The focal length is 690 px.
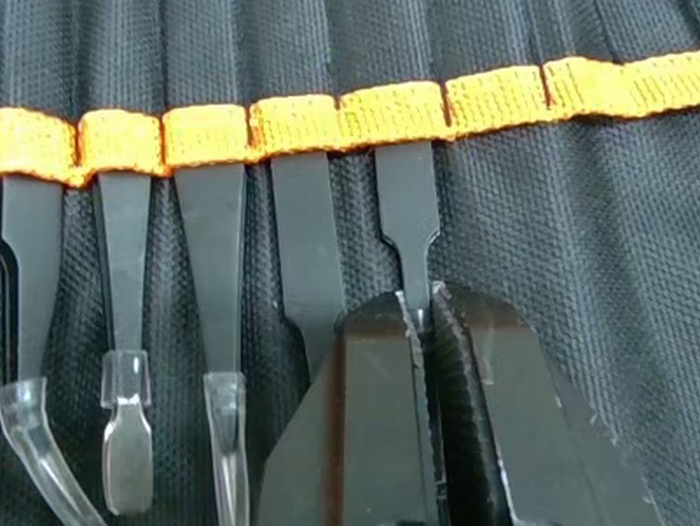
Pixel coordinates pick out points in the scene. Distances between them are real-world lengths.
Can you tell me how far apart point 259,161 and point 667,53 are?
0.070 m

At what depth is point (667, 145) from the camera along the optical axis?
109 mm

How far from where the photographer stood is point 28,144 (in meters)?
0.100

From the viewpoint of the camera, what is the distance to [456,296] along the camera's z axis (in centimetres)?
9.2

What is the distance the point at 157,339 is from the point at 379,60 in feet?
0.181

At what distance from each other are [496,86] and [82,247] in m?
0.068

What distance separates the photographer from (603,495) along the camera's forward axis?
0.060 m

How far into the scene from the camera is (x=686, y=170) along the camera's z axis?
0.108m

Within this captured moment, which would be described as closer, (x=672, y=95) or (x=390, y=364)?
(x=390, y=364)

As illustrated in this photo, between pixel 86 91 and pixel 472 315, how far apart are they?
68mm

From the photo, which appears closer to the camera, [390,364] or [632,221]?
[390,364]

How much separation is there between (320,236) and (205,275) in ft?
0.058

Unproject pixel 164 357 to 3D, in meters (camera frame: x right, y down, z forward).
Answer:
(-0.026, 0.013, 0.098)

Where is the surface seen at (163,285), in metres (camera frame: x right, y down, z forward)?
(-0.027, 0.003, 0.100)

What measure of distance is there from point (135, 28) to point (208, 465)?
71 millimetres

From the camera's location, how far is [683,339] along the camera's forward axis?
0.099 meters

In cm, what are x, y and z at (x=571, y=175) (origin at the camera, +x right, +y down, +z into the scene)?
(3.5, -1.4, 10.6)

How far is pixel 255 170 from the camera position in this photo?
0.106 m

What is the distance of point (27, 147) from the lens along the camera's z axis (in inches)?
3.91

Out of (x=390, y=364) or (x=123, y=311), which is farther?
(x=123, y=311)

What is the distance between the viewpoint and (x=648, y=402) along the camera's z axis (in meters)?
0.096
